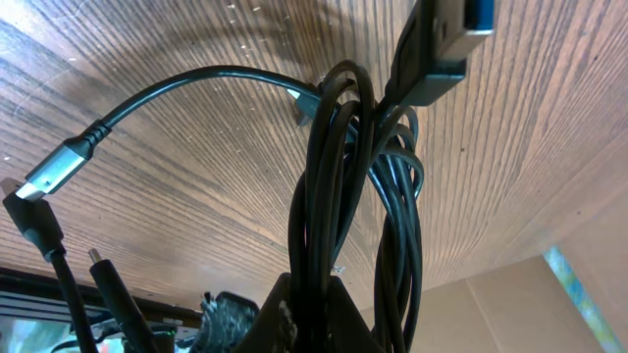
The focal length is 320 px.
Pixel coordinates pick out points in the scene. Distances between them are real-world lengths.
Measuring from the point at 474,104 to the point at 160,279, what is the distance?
0.37 m

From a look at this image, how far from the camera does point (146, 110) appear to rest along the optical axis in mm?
170

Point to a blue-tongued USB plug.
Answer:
(459, 28)

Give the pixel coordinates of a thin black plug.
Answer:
(96, 257)

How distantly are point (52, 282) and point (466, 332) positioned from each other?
0.87 m

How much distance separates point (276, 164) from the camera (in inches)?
9.29

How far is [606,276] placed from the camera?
691 mm

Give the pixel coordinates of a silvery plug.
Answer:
(54, 172)

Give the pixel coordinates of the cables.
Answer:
(334, 196)

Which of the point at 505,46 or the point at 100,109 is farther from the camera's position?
the point at 505,46

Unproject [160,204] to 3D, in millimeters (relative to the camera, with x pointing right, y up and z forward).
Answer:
(-119, -21, 244)

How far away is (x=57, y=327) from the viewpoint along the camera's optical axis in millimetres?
342

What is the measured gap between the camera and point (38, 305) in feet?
0.98

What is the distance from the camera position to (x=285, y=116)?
197 millimetres

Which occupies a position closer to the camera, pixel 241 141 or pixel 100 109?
pixel 100 109

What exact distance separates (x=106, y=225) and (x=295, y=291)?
0.754ft

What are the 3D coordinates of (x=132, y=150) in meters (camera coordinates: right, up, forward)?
(-0.110, 0.016, 0.191)

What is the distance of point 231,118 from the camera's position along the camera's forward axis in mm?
189

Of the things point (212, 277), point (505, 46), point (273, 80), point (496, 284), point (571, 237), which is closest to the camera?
point (273, 80)

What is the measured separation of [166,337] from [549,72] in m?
0.51

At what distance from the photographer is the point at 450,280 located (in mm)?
836
